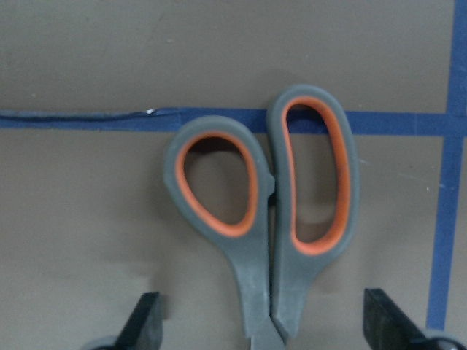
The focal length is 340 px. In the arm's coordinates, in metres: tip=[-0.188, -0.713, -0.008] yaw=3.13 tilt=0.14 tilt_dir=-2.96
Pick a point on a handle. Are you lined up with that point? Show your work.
Handle: at (299, 260)
Spot straight below the gripper: (260, 298)
Gap right in the image ≈ 0.013 m
Gap up in the image ≈ 0.024 m
Image right, in the arm's axes = (cos(yaw), sin(yaw)) = (cos(3.13), sin(3.13)) = (-1.000, 0.012)
Image up, in the arm's axes = (-sin(yaw), cos(yaw)) = (-0.012, -1.000)
Move = gap right × image right + gap up × image up = 0.013 × (-1.000, 0.012) + 0.024 × (-0.012, -1.000) = (-0.013, -0.024) m
New position = tip + move = (-0.188, -0.713) + (-0.013, -0.024) = (-0.201, -0.737) m
Distance to move = √((-0.013)² + (-0.024)²) = 0.027 m
Lined up (within 0.02 m)? 0.027 ≥ 0.02, so no
